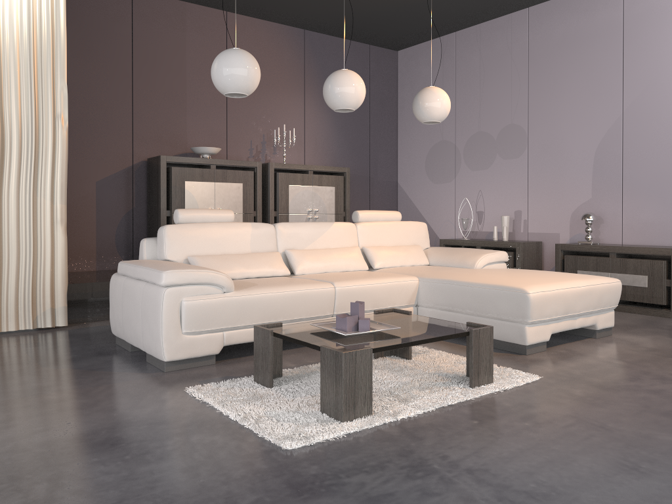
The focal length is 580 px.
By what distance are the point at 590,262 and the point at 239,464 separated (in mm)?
4149

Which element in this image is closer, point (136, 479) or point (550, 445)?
point (136, 479)

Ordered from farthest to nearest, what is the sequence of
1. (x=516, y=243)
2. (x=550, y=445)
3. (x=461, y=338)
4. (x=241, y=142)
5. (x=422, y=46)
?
(x=422, y=46), (x=241, y=142), (x=516, y=243), (x=461, y=338), (x=550, y=445)

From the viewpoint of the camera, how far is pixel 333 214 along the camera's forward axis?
6565 millimetres

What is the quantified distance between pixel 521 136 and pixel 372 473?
5036 mm

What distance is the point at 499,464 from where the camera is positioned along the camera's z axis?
6.16ft

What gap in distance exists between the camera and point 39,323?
13.5ft

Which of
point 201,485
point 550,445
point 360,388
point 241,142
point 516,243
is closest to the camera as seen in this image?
point 201,485

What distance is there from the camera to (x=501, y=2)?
597 centimetres

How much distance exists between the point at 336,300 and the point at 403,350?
57 centimetres

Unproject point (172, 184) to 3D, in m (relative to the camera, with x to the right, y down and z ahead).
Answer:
(-1.53, -0.36, 5.44)

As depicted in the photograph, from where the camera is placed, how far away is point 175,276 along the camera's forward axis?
2.98 meters

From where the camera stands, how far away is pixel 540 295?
11.0 ft

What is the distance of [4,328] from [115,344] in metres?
0.93

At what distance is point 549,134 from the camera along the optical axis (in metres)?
5.91

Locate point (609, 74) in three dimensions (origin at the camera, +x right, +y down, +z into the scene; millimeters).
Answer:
(2546, -1383, 5401)

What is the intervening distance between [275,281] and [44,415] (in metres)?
1.52

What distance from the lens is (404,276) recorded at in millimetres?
3979

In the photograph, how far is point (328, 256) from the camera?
4220 millimetres

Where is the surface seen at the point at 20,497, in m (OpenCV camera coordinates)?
(-0.90, 0.78, 1.66)

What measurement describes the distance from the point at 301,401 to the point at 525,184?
4386 mm

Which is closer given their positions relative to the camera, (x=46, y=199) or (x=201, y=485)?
(x=201, y=485)
